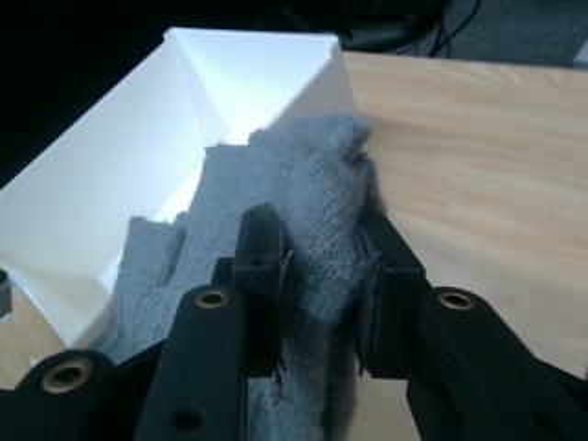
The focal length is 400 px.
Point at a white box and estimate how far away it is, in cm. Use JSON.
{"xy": [225, 83], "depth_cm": 42.5}
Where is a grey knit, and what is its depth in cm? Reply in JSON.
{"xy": [302, 169], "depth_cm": 10.4}
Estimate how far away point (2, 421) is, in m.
0.048
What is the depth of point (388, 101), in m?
0.447
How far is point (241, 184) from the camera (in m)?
0.135
